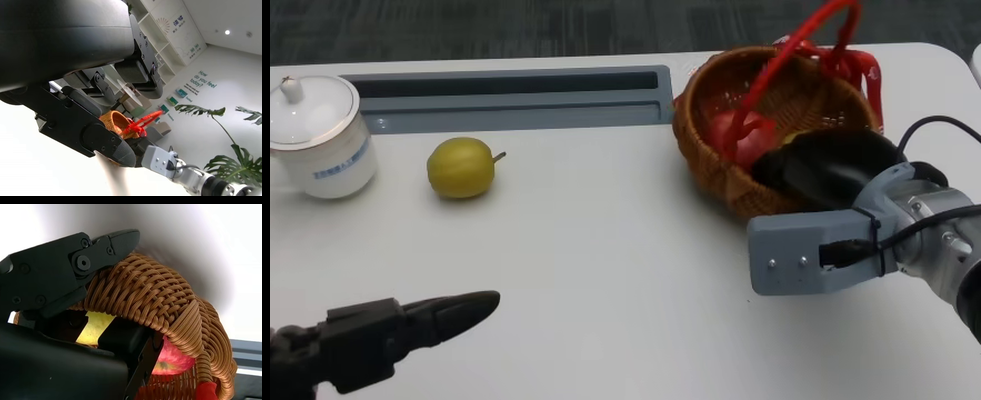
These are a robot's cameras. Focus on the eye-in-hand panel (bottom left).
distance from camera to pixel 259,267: 19 centimetres.
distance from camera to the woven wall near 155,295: 12 centimetres.
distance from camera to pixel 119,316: 12 centimetres.
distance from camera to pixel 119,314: 12 centimetres.
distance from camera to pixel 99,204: 17 centimetres.
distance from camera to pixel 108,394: 8 centimetres.
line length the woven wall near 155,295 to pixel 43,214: 13 centimetres.
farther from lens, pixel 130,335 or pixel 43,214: Pixel 43,214.
